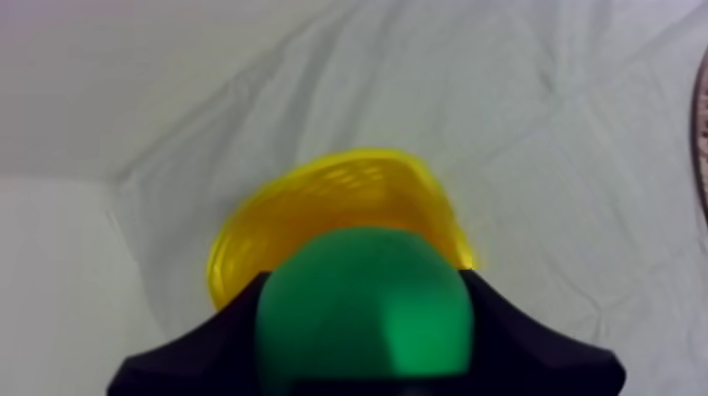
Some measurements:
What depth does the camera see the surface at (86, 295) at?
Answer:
15.5 in
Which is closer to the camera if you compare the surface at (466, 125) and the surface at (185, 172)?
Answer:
the surface at (466, 125)
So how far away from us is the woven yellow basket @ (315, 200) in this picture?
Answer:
11.7 in
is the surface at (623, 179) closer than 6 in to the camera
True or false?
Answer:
false
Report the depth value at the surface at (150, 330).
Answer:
17.9 in
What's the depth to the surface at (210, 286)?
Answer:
12.3 in
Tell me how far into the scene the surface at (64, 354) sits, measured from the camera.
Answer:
12.9 in
